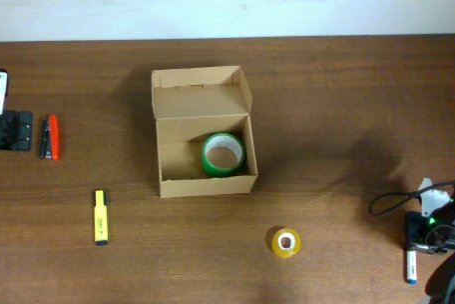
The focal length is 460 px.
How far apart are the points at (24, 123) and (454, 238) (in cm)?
76.0
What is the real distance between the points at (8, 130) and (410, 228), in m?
0.729
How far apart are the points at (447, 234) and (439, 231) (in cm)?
1.3
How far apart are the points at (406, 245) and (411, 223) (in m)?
0.041
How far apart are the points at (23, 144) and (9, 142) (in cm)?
2.9
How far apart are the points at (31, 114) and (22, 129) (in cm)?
3.0
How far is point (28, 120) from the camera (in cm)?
77.1
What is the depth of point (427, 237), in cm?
81.7
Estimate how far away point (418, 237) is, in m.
0.824
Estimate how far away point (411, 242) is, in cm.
82.0
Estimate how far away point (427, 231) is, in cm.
81.2
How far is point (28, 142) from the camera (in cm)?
76.9
